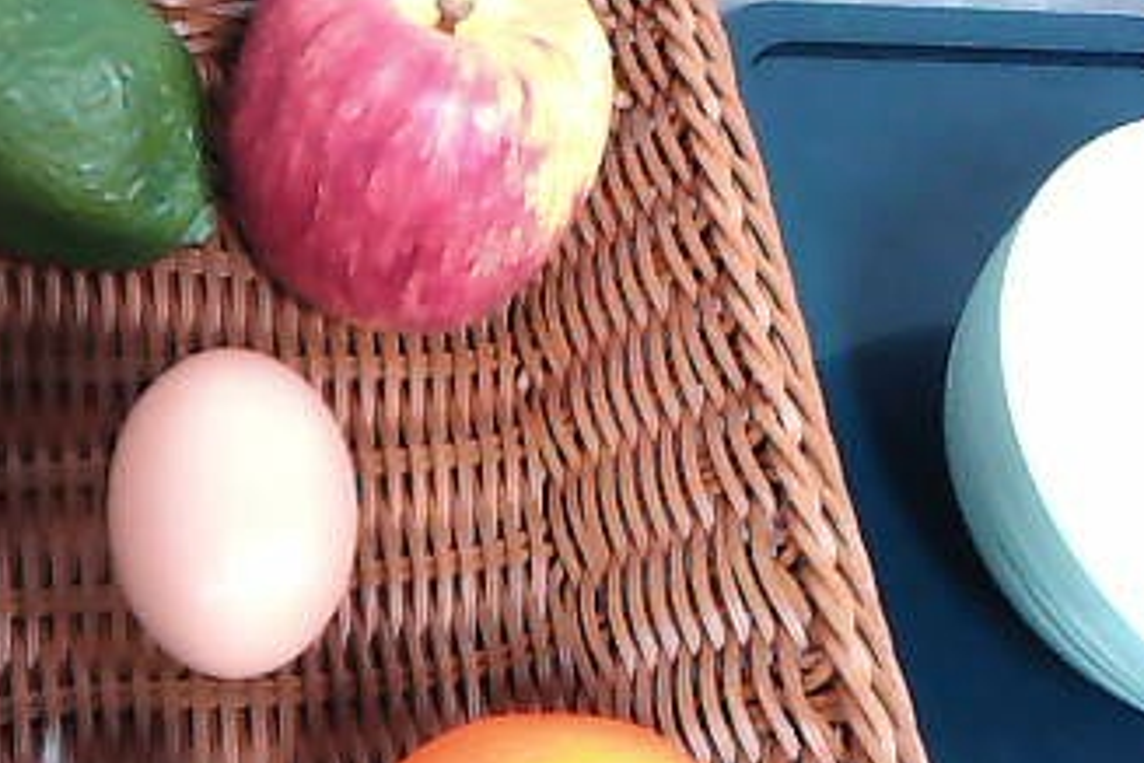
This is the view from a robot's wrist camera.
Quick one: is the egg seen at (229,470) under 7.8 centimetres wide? yes
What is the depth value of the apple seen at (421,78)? That's 26.8 centimetres.
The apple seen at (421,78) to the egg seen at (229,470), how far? Somewhere around 7.4 centimetres.
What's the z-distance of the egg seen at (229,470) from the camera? Somewhere near 26.7 centimetres.
